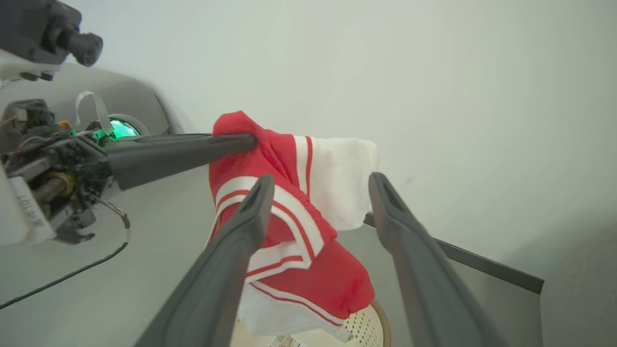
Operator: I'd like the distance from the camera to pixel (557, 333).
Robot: 0.306 meters
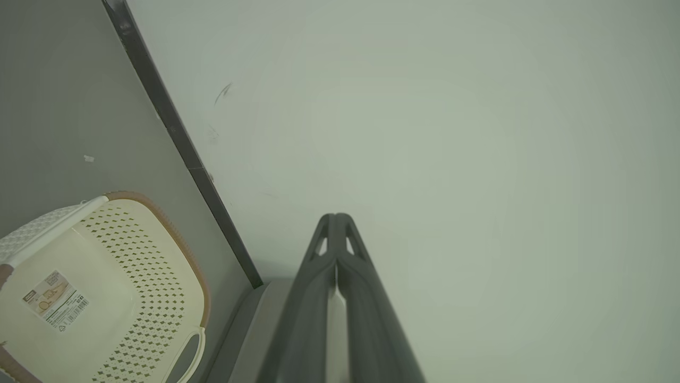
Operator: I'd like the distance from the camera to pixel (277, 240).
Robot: 0.759 meters
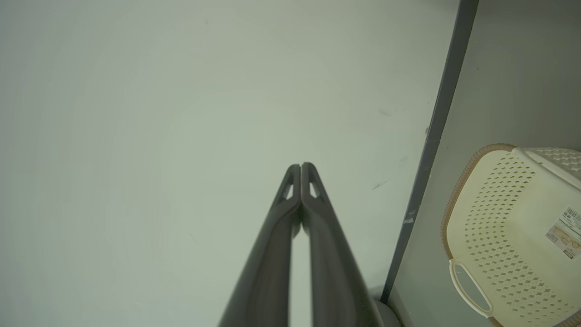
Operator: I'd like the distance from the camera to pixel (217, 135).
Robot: 0.523 meters
